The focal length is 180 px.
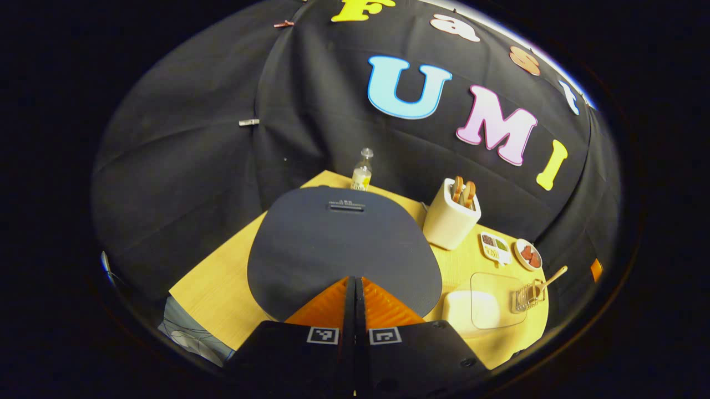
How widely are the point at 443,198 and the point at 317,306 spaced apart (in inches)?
17.84

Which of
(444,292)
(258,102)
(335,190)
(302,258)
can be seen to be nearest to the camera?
(302,258)

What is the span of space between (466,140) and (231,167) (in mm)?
1023

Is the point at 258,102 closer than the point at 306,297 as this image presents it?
No

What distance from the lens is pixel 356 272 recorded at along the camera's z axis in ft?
0.55

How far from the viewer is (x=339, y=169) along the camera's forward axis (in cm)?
74.5

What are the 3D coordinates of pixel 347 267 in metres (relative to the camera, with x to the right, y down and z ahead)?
(-0.008, 0.075, 0.170)

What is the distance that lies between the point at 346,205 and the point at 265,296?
0.17 meters

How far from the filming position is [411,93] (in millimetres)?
525

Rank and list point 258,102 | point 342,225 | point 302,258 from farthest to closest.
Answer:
point 258,102, point 342,225, point 302,258

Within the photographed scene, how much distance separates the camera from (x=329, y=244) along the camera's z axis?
0.631 feet

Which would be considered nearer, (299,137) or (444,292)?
(444,292)

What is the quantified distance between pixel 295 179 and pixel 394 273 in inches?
31.43

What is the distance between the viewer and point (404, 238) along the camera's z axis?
0.22m

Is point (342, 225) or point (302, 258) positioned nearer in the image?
point (302, 258)

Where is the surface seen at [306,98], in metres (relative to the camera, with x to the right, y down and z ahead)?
(-0.211, -0.510, 0.613)

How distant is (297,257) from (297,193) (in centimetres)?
12.2

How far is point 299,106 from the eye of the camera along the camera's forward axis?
640 mm

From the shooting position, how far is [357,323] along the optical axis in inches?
3.01

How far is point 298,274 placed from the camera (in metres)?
0.15

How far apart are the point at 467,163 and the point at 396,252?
61.9 centimetres

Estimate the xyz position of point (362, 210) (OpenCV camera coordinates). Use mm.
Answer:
(10, 11, 251)

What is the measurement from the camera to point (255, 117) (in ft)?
2.12
